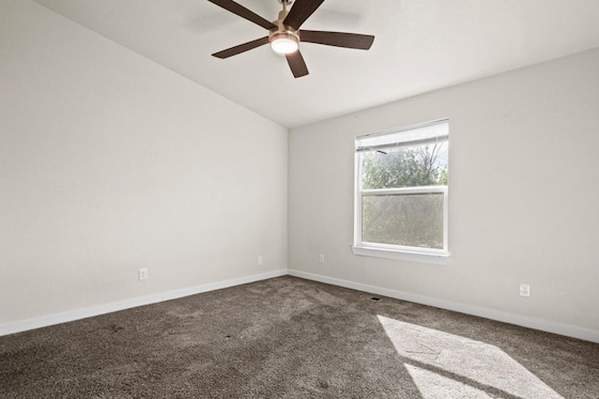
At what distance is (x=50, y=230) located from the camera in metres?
2.97

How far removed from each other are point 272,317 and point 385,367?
1.32m

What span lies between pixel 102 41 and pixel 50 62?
55 centimetres

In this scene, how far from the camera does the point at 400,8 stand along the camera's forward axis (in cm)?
237

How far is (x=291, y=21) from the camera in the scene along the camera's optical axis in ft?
6.99

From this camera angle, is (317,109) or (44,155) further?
(317,109)

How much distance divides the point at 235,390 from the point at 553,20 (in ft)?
10.8

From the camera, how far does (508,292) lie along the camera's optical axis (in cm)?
286

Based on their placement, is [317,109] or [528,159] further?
[317,109]

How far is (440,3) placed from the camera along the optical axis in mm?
2268

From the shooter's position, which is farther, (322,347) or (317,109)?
(317,109)

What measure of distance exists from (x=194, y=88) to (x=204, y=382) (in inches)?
132

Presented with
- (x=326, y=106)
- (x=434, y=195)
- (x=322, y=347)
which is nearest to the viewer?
(x=322, y=347)

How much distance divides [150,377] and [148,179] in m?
2.24

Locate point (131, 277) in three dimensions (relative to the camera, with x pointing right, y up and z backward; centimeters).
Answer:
(-183, -85, -345)

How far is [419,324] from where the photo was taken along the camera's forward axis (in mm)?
2834

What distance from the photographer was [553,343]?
94.3 inches

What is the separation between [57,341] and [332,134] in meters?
3.71

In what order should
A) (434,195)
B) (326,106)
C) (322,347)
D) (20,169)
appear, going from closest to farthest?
(322,347)
(20,169)
(434,195)
(326,106)

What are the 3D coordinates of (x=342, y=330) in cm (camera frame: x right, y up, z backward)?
(38, -115, -274)

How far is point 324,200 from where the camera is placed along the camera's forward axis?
4.53m

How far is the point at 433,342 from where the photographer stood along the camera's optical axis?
2.44 m

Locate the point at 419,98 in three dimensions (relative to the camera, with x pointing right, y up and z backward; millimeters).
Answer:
(1359, 1130, -3533)
